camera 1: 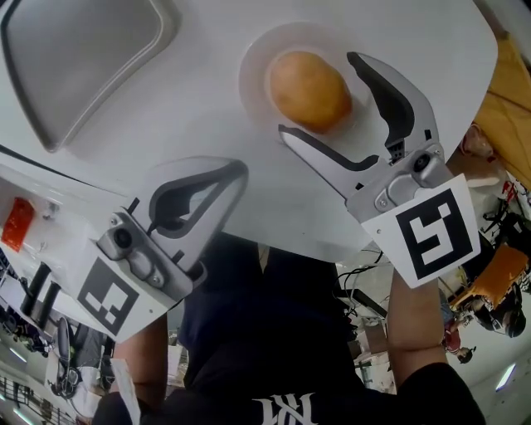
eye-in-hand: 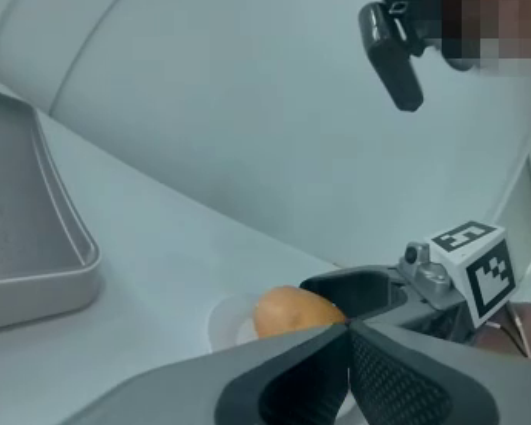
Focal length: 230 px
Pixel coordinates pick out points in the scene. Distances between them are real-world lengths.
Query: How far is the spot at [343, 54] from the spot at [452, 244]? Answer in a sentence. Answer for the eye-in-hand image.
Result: The estimated distance from the spot at [452, 244] to the spot at [343, 54] is 625 millimeters.
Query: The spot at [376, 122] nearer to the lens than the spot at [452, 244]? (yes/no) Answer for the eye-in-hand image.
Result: no
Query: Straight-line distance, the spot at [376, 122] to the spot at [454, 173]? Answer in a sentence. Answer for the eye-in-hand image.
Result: The distance of the spot at [376, 122] from the spot at [454, 173] is about 556 millimeters.
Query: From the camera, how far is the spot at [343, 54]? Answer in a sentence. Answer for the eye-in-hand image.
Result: The photo places the spot at [343, 54] at a depth of 551 millimeters.
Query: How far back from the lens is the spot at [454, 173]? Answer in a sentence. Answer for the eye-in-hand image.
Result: The camera sees the spot at [454, 173] at a depth of 823 millimeters.
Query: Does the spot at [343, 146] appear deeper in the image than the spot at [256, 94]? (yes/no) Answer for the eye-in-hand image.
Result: yes
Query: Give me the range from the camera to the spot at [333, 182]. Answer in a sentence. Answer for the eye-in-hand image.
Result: As far as I can tell, the spot at [333, 182] is 695 millimeters from the camera.
